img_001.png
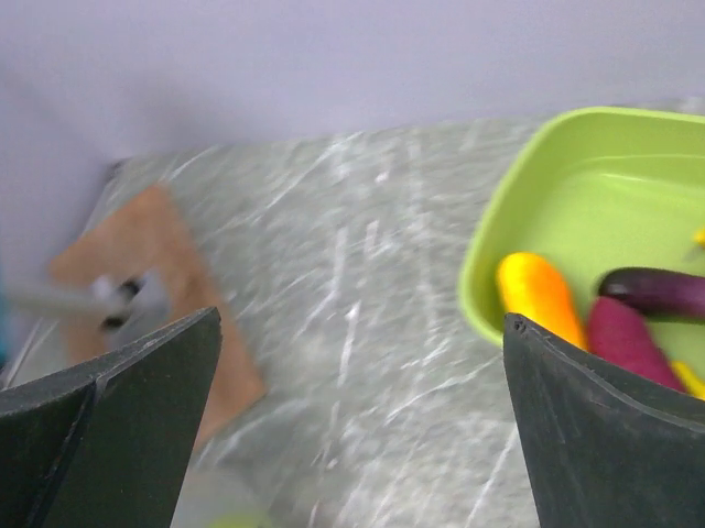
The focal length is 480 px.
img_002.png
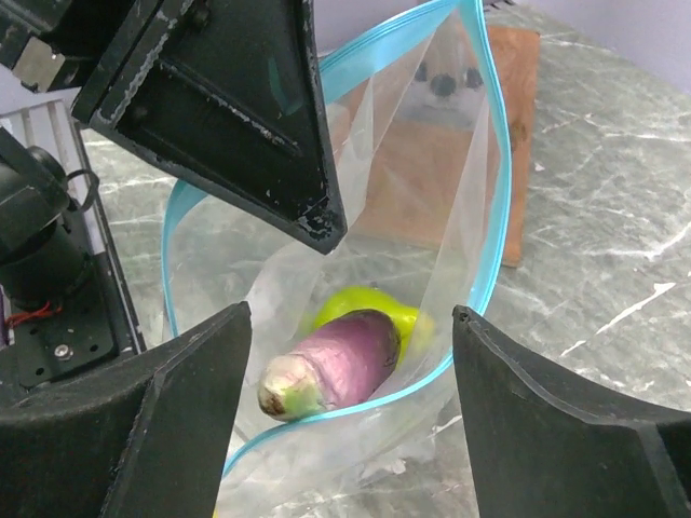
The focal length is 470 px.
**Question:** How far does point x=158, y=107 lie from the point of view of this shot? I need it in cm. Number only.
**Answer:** 13.0

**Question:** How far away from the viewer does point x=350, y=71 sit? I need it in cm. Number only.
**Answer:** 14.9

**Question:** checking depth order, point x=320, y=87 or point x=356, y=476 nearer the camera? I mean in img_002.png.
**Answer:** point x=320, y=87

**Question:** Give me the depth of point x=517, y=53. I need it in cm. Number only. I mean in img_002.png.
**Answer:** 63.6

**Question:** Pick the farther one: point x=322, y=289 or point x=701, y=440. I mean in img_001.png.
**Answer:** point x=322, y=289

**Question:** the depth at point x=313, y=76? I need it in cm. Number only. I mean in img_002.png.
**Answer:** 13.4

